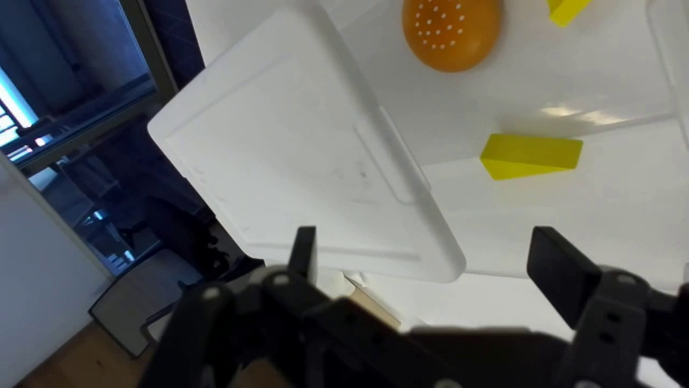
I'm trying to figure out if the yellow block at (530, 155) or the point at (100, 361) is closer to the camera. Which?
the yellow block at (530, 155)
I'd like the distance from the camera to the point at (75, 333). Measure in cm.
roughly 203.4 cm
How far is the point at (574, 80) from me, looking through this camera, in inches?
roughly 10.3 in
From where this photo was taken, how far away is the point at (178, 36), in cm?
roughly 197.0 cm
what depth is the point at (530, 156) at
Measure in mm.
roughly 299 mm
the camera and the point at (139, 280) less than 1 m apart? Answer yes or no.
no
